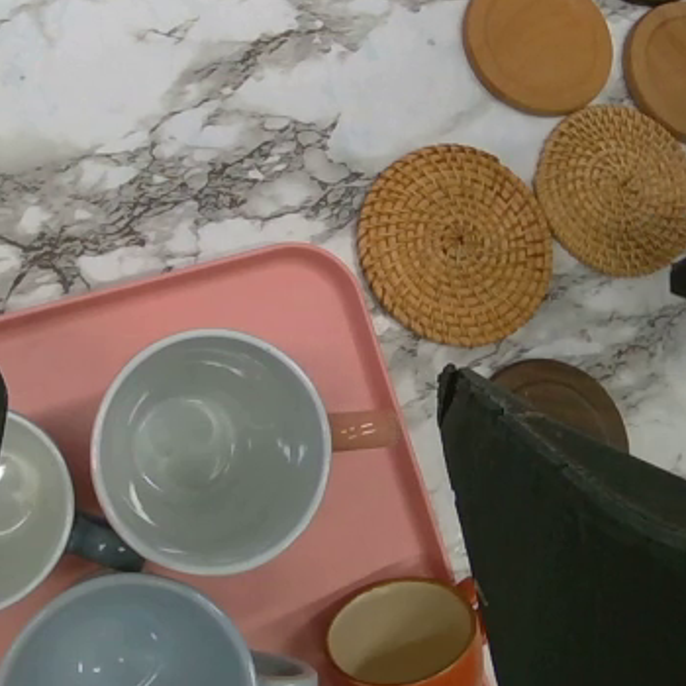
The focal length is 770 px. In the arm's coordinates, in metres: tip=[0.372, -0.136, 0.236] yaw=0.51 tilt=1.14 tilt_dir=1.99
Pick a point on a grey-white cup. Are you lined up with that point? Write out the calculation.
Grey-white cup: pixel (132, 663)
Where the gripper would land if lowered straight down: (158, 439)
Gap right in the image ≈ -0.008 m
Gap up in the image ≈ -0.085 m
Image right, in the arm's axes = (cos(yaw), sin(yaw)) = (cos(0.51), sin(0.51)) = (0.873, 0.488)
Image up, in the arm's axes = (-sin(yaw), cos(yaw)) = (-0.488, 0.873)
Move = gap right · image right + gap up · image up = -0.008 · (0.873, 0.488) + (-0.085) · (-0.488, 0.873) = (0.034, -0.078) m
New position = tip + move = (0.372, -0.136) + (0.034, -0.078) = (0.406, -0.214) m
Distance to move = √(0.034² + (-0.078)²) = 0.085 m
Lined up (within 0.02 m)? 0.085 ≥ 0.02, so no
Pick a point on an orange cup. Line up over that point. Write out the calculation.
Orange cup: pixel (406, 637)
Where the gripper would land if lowered straight down: (158, 439)
Gap right in the image ≈ 0.109 m
Gap up in the image ≈ -0.082 m
Image right, in the arm's axes = (cos(yaw), sin(yaw)) = (cos(0.51), sin(0.51)) = (0.873, 0.488)
Image up, in the arm's axes = (-sin(yaw), cos(yaw)) = (-0.488, 0.873)
Move = gap right · image right + gap up · image up = 0.109 · (0.873, 0.488) + (-0.082) · (-0.488, 0.873) = (0.135, -0.018) m
New position = tip + move = (0.372, -0.136) + (0.135, -0.018) = (0.507, -0.154) m
Distance to move = √(0.135² + (-0.018)²) = 0.136 m
Lined up before moving (within 0.02 m)? 0.136 ≥ 0.02, so no
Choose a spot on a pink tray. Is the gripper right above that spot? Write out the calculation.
Pink tray: pixel (293, 294)
Where the gripper would land if lowered straight down: (158, 439)
Gap right in the image ≈ 0.067 m
Gap up in the image ≈ 0.073 m
Image right, in the arm's axes = (cos(yaw), sin(yaw)) = (cos(0.51), sin(0.51)) = (0.873, 0.488)
Image up, in the arm's axes = (-sin(yaw), cos(yaw)) = (-0.488, 0.873)
Move = gap right · image right + gap up · image up = 0.067 · (0.873, 0.488) + 0.073 · (-0.488, 0.873) = (0.023, 0.096) m
New position = tip + move = (0.372, -0.136) + (0.023, 0.096) = (0.395, -0.040) m
Distance to move = √(0.023² + 0.096²) = 0.099 m
Lined up (within 0.02 m)? 0.099 ≥ 0.02, so no
